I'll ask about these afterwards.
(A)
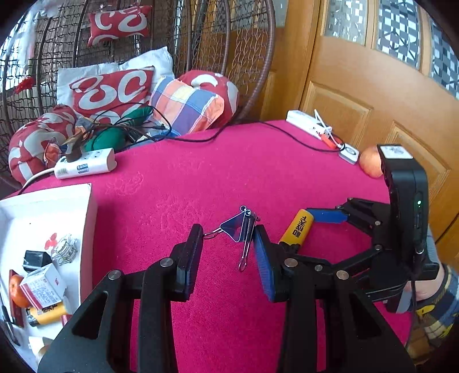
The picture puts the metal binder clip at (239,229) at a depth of 5 in.
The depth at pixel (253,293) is 6 in.
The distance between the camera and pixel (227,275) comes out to 7 in.
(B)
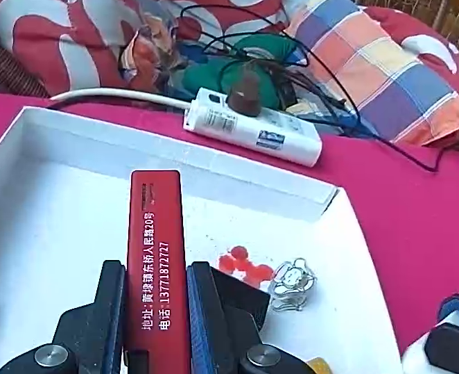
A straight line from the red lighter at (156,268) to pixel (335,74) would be 24 in long.
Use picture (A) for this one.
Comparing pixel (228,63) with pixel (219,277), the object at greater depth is pixel (228,63).
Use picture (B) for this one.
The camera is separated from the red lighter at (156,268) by 5 in.
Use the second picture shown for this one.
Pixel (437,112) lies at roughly 21 in from the camera.
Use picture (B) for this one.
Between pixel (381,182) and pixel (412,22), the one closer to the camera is pixel (381,182).
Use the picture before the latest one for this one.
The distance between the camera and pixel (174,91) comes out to 18 in.
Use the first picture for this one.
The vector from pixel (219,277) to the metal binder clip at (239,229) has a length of 3 in.
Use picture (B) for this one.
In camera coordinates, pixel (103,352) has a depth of 3 in.
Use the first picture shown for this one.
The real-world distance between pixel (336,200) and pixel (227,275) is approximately 9 in.
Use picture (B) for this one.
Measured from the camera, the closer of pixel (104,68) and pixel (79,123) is pixel (79,123).
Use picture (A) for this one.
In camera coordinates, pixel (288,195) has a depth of 11 in.
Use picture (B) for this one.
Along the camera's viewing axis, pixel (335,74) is 26 in out.
